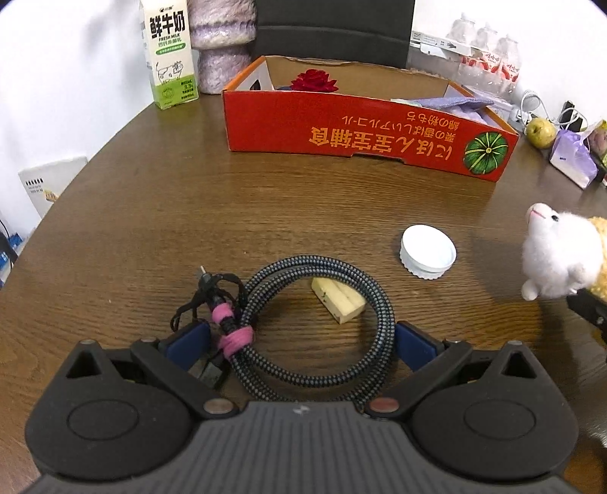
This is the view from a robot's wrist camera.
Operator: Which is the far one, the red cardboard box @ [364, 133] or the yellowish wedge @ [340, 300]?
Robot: red cardboard box
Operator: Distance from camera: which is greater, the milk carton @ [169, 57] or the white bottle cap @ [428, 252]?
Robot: milk carton
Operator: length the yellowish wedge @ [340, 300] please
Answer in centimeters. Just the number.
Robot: 3.0
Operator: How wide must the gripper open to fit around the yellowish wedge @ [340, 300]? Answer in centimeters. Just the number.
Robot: 1.8
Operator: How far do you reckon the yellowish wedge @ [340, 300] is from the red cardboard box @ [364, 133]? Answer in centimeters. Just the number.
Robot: 18.1
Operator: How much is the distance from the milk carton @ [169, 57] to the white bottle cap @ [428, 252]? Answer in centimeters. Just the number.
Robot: 46.3
